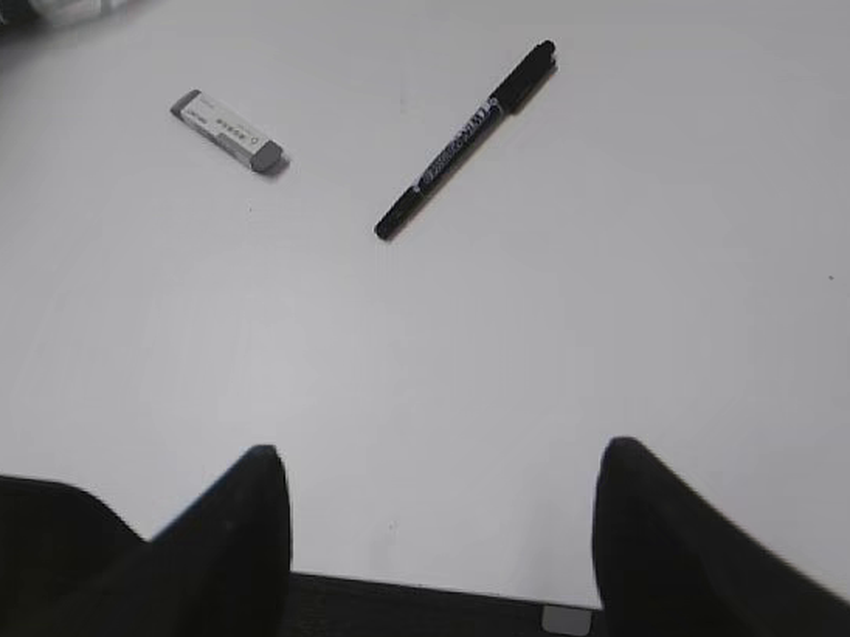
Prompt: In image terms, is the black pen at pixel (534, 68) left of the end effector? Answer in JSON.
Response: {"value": false}

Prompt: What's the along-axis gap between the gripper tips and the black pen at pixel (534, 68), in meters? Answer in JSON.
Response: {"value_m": 0.303}

